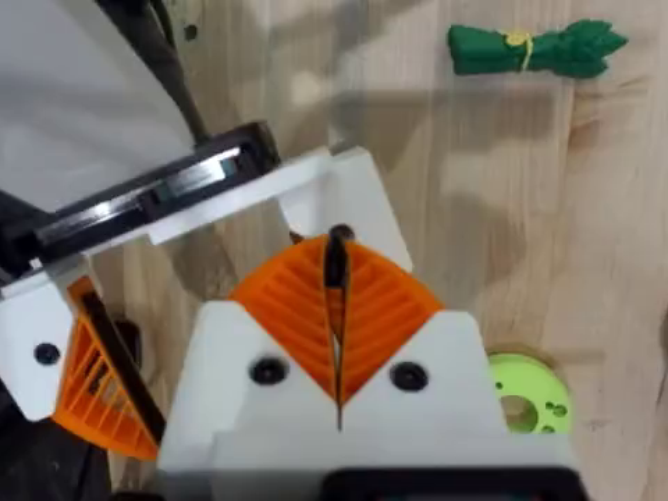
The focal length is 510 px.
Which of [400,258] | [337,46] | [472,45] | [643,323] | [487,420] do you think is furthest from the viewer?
[643,323]

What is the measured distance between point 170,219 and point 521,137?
25.8cm

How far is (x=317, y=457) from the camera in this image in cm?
9.6

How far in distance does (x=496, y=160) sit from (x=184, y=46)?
23.1 cm

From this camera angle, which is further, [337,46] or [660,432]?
[660,432]

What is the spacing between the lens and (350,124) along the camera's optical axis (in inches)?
14.02

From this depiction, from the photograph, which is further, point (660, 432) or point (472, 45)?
point (660, 432)

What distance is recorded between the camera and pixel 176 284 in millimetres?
405

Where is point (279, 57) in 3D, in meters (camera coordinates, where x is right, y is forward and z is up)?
(-0.038, 0.349, 0.133)

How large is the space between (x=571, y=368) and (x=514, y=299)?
0.232 feet

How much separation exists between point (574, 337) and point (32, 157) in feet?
1.202

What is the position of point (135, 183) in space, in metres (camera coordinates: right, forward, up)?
(-0.069, 0.177, 0.024)

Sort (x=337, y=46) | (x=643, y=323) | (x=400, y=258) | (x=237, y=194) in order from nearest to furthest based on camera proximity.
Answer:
1. (x=237, y=194)
2. (x=400, y=258)
3. (x=337, y=46)
4. (x=643, y=323)

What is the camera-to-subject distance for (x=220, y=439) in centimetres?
9.8

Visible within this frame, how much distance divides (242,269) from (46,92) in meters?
0.276

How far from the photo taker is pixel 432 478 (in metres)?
0.092

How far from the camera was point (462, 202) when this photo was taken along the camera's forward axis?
1.190 ft

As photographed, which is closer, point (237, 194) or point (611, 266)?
point (237, 194)

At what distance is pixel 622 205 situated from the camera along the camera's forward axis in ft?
1.155

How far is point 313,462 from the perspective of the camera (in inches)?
3.75

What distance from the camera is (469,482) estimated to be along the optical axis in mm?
91

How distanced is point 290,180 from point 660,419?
372 millimetres

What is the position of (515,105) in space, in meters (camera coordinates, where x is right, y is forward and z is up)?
(0.122, 0.342, 0.098)
